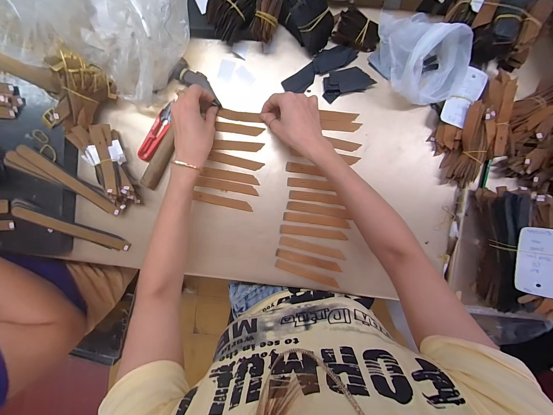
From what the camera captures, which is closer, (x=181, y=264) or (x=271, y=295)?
(x=181, y=264)

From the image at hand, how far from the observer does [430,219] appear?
455mm

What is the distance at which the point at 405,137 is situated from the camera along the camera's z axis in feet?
1.451

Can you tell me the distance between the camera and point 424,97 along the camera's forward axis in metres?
0.419

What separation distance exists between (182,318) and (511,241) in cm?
122.8

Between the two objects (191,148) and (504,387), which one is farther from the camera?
(191,148)

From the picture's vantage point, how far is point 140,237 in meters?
0.448

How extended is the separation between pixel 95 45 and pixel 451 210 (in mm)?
687

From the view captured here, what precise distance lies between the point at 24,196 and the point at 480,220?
0.804 meters

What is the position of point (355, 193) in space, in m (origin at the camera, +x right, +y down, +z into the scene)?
(0.118, -0.022, 0.356)

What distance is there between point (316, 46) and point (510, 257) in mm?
481

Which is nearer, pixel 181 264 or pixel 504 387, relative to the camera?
pixel 504 387

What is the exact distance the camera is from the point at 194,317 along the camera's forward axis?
116.3cm

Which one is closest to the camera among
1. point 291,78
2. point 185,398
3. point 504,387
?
point 504,387

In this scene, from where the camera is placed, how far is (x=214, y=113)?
0.411 meters

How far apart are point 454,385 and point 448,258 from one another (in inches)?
12.67

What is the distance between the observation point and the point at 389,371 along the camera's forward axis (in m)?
0.215

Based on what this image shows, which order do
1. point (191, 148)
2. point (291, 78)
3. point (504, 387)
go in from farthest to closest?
1. point (291, 78)
2. point (191, 148)
3. point (504, 387)

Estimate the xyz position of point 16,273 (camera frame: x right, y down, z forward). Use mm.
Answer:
(-421, 107, 386)

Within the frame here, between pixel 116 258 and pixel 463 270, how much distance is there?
0.661m

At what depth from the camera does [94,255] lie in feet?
1.456

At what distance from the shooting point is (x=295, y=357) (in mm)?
242

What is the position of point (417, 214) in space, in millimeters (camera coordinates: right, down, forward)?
(272, 13, 459)
